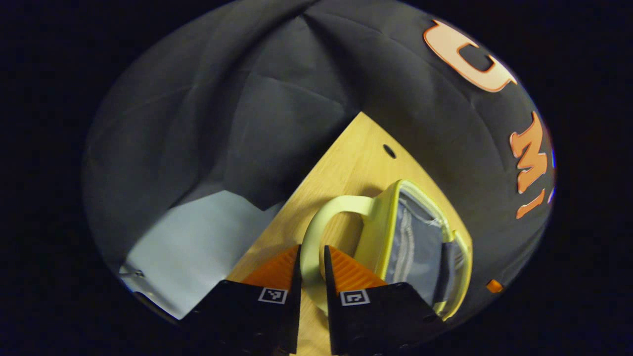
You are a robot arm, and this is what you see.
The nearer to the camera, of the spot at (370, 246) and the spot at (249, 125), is the spot at (370, 246).
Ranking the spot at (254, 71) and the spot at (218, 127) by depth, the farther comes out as the spot at (218, 127).
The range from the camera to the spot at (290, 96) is 46.8 cm.
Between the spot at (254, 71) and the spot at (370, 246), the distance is 58.3 cm.
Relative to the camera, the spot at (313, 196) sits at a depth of 20.6 cm.
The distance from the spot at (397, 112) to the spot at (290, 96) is 37.3 cm.
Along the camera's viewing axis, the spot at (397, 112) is 43.9 cm out.
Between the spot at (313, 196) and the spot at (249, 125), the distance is 49.0 cm.
